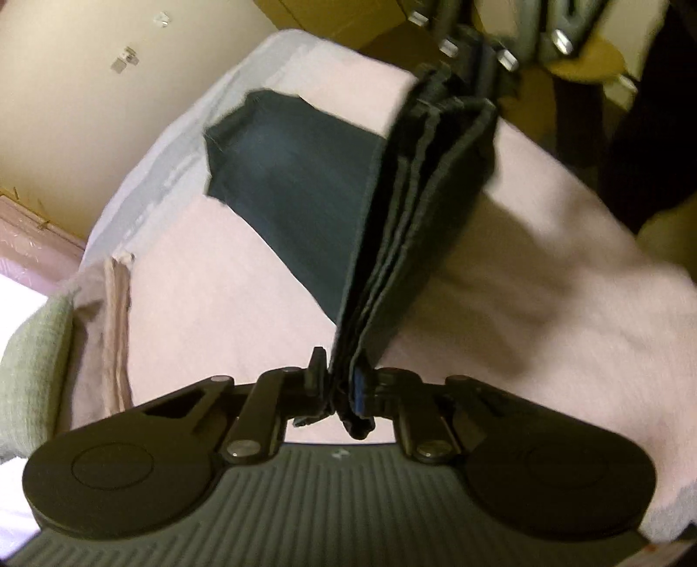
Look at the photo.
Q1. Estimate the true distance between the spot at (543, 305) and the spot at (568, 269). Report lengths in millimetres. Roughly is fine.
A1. ~37 millimeters

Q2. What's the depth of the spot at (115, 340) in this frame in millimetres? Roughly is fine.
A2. ~611 millimeters

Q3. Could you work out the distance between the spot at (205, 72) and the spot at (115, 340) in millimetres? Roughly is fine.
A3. ~1716 millimeters

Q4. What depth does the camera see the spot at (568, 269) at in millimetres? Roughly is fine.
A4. ~217 millimeters

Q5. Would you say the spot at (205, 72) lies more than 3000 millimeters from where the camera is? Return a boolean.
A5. False

